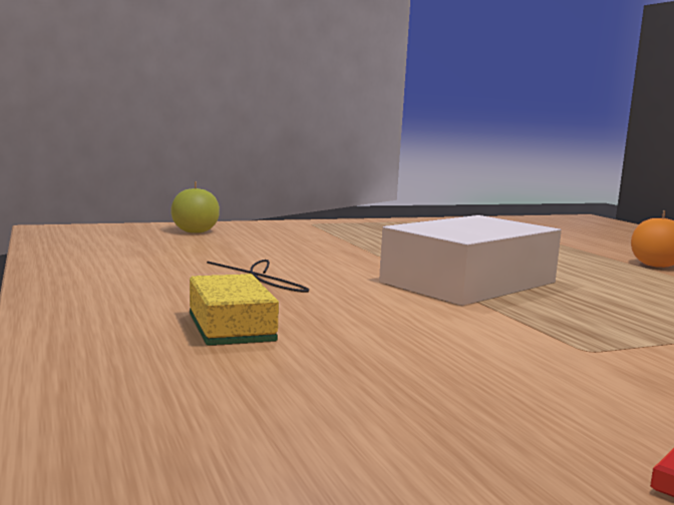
Question: How far back is the box at (x=468, y=258) relative to the sponge at (x=233, y=310), as seen by the camera?
Options: 14.0cm | 5.0cm | 8.4cm | 3.0cm
Answer: 14.0cm

Question: What distance is pixel (x=660, y=482) from the camera at?
Options: 7.4cm | 35.3cm | 16.2cm
Answer: 35.3cm

Question: Estimate depth: pixel (x=434, y=334).
Options: 58.7cm | 36.5cm
Answer: 58.7cm

Question: Distance of pixel (x=481, y=255) from the lens?
Options: 42.5cm | 109.2cm | 68.2cm | 26.6cm
Answer: 68.2cm

Question: Find the distance between pixel (x=109, y=242) and the camera.
Options: 88.5cm | 46.0cm
Answer: 88.5cm

